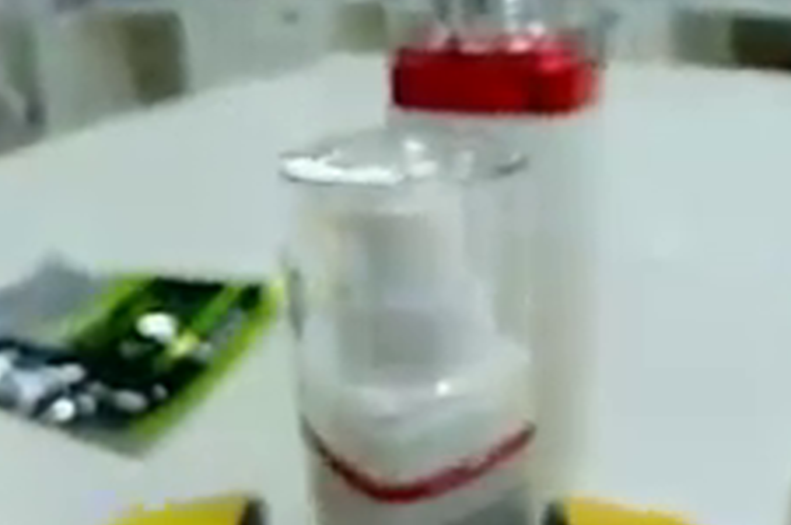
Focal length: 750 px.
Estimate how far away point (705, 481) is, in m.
0.194
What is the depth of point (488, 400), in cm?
9.2
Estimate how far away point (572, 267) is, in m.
0.135
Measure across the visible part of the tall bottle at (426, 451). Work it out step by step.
Physical size ≈ 3.1 cm
Edge pixels: (308, 457), (532, 446)
Apparent size = √((532 − 308)² + (457 − 446)²) = 224 px
